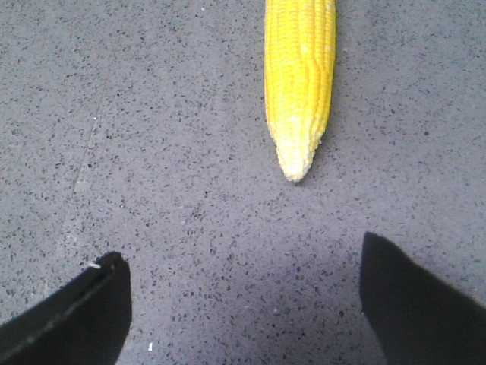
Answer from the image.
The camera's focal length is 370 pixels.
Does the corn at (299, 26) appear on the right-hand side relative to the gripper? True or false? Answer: True
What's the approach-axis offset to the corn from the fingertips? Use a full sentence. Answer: The axial distance from the jaws to the corn is 169 mm.
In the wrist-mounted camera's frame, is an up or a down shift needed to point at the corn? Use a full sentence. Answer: To be aimed dead at the corn, I should move in my camera view up.
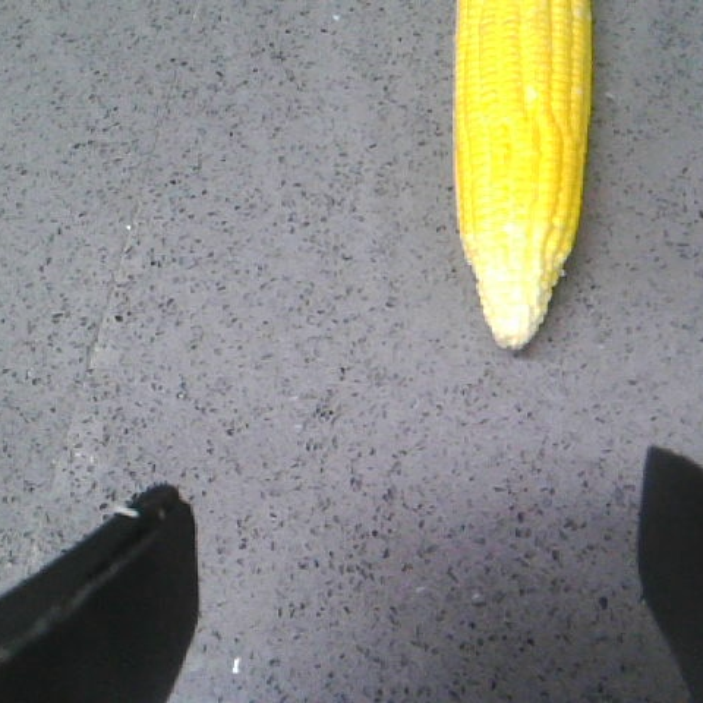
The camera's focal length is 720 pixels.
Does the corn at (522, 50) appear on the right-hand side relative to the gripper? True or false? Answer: True
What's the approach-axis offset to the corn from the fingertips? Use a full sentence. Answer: The axial distance from the jaws to the corn is 170 mm.
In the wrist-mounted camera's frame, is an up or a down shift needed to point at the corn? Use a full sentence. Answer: To be aimed dead at the corn, I should move in my camera view up.
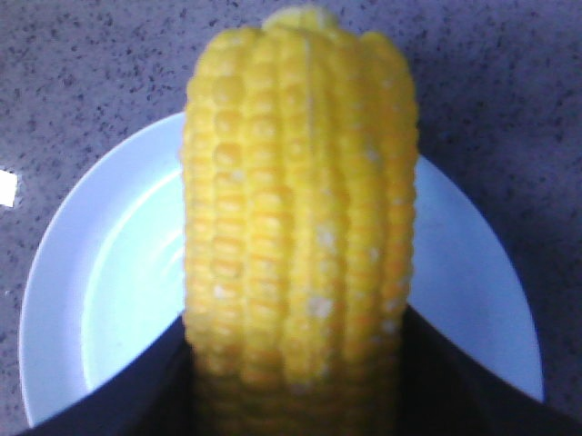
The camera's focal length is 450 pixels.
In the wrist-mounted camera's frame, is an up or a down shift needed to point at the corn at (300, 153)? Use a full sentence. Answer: To be aimed dead at the corn, I should move in my camera view up.
